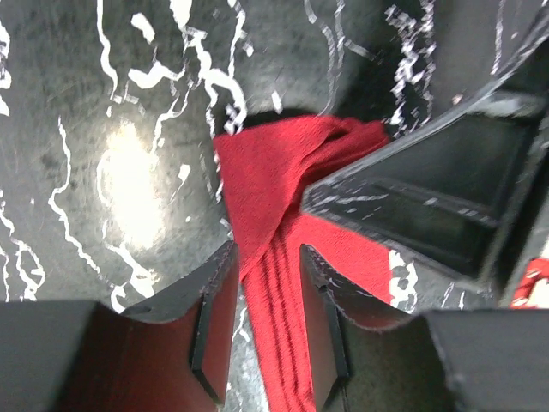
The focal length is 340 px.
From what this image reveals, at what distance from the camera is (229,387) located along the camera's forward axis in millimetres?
225

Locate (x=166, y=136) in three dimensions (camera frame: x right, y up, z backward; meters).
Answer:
(-0.054, 0.036, -0.166)

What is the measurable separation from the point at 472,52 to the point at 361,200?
0.371 feet

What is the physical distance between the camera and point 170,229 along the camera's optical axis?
182 millimetres

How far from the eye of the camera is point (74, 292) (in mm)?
184

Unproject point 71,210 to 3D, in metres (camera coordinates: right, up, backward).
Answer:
(-0.104, -0.001, -0.170)

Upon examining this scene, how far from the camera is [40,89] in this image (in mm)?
150

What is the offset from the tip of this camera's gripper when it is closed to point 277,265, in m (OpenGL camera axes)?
(0.003, -0.013, -0.043)

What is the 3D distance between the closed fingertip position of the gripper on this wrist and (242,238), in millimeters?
31

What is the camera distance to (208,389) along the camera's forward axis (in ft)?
0.28

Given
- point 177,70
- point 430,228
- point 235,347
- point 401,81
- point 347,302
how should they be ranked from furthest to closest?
point 235,347, point 401,81, point 177,70, point 430,228, point 347,302

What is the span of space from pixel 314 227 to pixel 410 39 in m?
0.11

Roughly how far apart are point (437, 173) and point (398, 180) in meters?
0.01

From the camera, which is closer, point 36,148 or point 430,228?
point 430,228

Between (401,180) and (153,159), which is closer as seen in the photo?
(401,180)

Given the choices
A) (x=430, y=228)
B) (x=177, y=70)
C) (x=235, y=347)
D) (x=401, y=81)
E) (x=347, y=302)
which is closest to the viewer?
(x=347, y=302)

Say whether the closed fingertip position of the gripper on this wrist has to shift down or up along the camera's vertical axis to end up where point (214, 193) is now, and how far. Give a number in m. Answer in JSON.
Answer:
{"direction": "up", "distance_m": 0.028}

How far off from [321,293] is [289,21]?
0.426ft

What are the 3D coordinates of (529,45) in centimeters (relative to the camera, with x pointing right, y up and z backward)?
(7.5, 4.9, -9.8)

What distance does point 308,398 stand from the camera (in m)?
0.23

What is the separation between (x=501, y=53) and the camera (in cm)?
18.2

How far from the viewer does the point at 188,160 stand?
0.17 meters

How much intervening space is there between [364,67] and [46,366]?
0.18 m

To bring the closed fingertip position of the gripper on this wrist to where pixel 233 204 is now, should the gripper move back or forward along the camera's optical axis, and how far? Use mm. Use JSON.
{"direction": "forward", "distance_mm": 20}

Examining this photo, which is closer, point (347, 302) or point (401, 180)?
point (347, 302)

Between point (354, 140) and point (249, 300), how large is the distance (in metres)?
0.11

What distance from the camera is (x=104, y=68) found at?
0.15m
